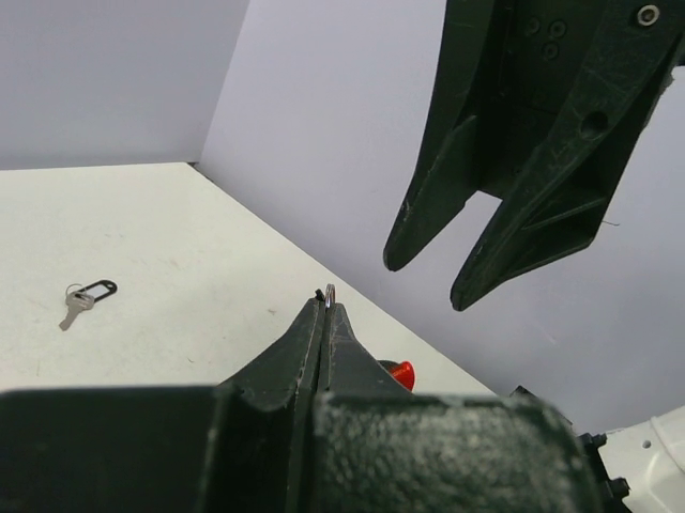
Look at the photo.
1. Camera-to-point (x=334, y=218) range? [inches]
30 inches
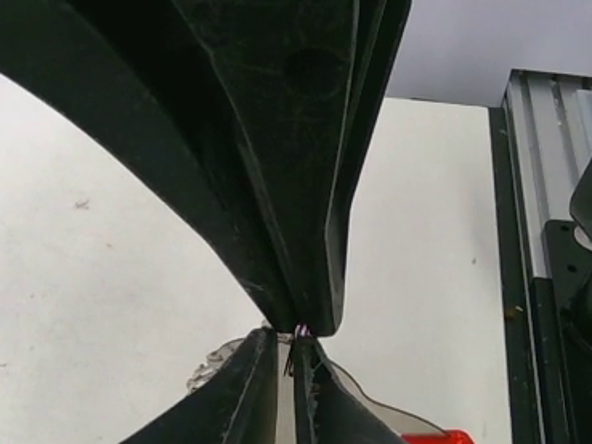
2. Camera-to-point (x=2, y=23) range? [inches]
3 inches
